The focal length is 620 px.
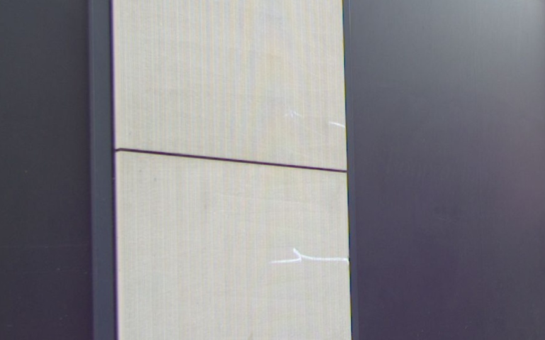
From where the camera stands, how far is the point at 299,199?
2.43 metres

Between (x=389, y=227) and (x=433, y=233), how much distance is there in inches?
14.6

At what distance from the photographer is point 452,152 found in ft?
10.1

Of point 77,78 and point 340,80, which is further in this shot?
point 340,80

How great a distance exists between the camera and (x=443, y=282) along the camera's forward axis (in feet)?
9.61

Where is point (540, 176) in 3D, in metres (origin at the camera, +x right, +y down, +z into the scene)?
(1.61, 0.03, 3.56)

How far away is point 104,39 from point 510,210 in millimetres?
2329

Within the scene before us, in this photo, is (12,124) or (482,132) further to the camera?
(482,132)

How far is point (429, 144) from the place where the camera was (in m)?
2.97

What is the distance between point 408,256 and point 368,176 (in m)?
0.41

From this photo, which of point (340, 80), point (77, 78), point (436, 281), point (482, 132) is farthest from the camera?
point (482, 132)

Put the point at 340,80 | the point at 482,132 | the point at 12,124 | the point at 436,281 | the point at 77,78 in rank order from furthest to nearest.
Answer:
the point at 482,132 > the point at 436,281 > the point at 340,80 > the point at 77,78 > the point at 12,124

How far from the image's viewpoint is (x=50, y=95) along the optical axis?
1919 mm

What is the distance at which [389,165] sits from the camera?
2.79 m

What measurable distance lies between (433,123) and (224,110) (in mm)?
1177

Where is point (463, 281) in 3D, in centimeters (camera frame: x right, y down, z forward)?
(97, 54, 303)

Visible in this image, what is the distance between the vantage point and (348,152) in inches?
102

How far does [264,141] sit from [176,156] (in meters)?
0.36

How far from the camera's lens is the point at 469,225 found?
309cm

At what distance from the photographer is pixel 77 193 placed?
1948 millimetres

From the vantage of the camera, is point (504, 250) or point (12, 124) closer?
point (12, 124)

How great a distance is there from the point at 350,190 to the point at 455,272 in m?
0.84

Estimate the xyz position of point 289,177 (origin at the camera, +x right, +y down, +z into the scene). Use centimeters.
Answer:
(7, 3, 238)
